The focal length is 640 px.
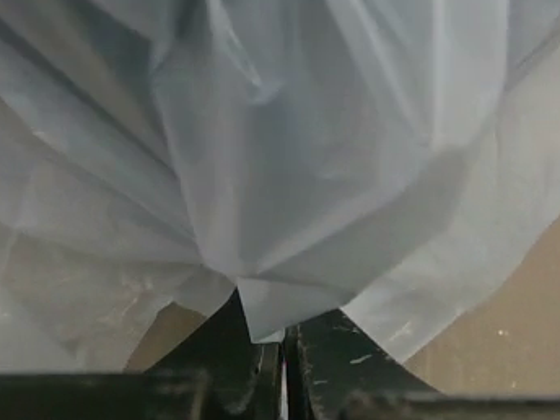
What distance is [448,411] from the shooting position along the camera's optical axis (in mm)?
33

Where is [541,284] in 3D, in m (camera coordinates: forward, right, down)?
(0.273, 0.112, 0.032)

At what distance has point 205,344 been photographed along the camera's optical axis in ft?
0.30

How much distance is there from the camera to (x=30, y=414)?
0.111 ft

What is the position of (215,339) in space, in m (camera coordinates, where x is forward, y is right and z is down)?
(0.094, -0.009, 0.019)

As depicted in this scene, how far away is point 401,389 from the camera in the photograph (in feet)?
0.11

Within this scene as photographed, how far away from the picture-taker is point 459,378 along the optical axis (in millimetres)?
263

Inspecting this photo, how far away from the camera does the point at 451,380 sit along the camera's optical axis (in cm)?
26.3

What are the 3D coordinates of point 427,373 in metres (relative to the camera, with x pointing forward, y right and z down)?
(0.264, 0.061, 0.067)

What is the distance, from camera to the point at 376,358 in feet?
0.28

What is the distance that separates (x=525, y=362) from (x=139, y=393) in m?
0.26

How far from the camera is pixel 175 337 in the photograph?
0.867 ft

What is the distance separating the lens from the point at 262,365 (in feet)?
0.28
